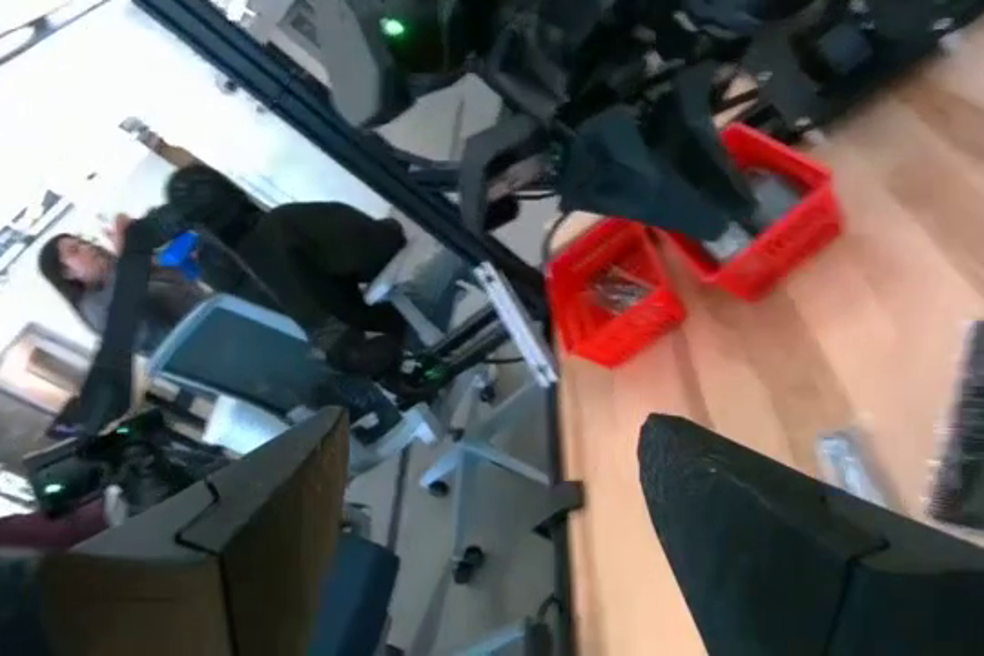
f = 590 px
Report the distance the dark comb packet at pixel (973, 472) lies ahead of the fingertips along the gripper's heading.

16.8 centimetres

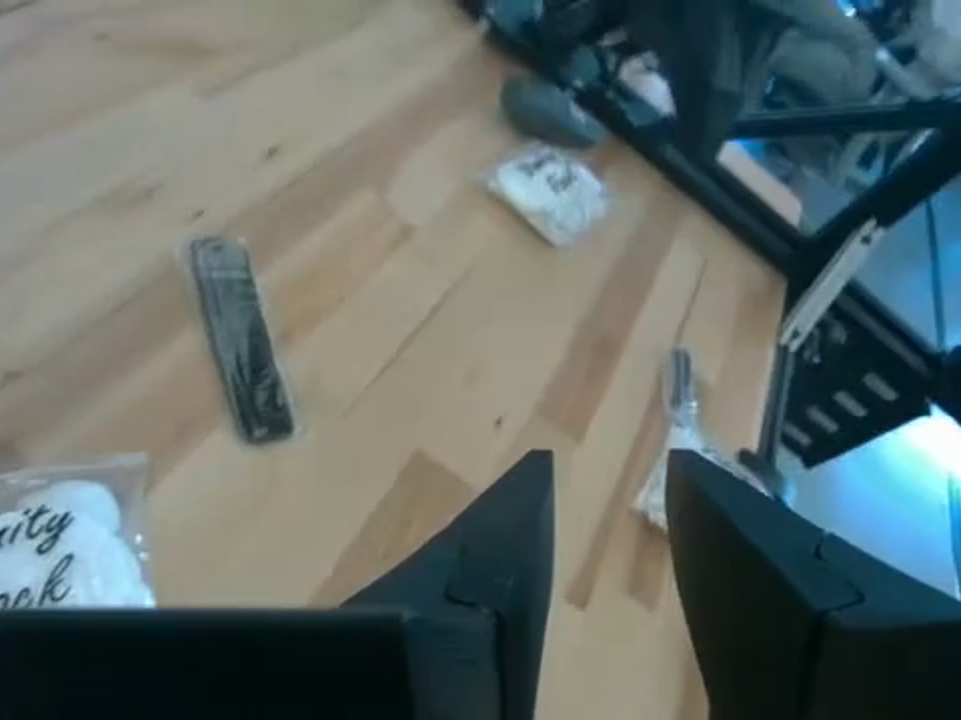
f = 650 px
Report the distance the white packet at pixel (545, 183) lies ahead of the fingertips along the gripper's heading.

44.9 centimetres

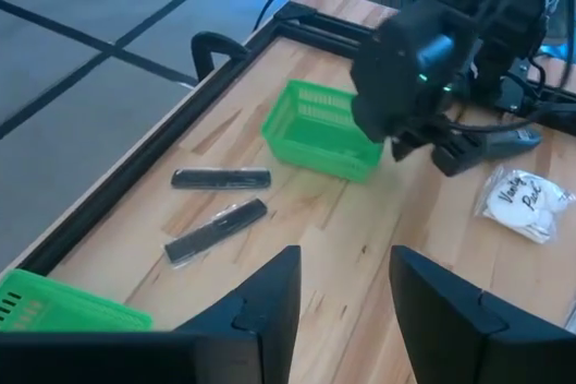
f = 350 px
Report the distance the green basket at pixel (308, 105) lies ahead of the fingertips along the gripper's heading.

43.1 centimetres

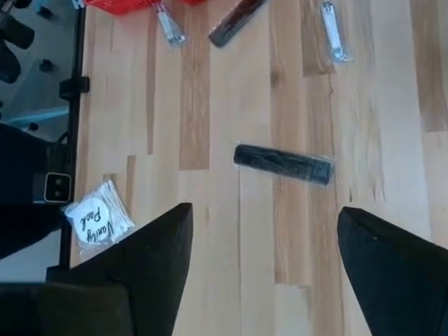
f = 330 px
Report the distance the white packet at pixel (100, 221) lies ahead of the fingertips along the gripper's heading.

30.4 centimetres

